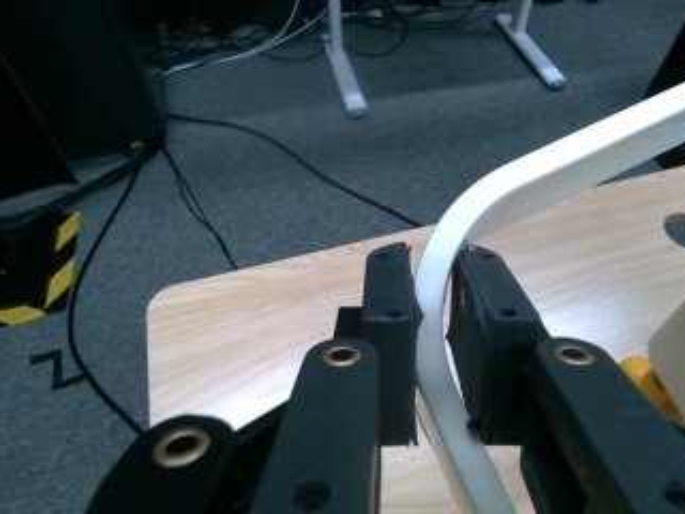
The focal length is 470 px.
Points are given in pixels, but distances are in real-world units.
(1) Can you estimate how far the spot at column 277, row 198 is from the spot at column 69, row 232?
Solution: 0.55 metres
(2) Tell me the distance between the camera and the spot at column 204, row 324.
Solution: 0.43 metres
(3) Is the camera more than 3 metres away from the spot at column 69, row 232?
Solution: No
(4) What's the depth of the spot at column 315, row 307 in this frame?
Solution: 0.43 metres
(5) From where this photo was taken, how far away is the spot at column 536, row 410?
Solution: 0.07 metres
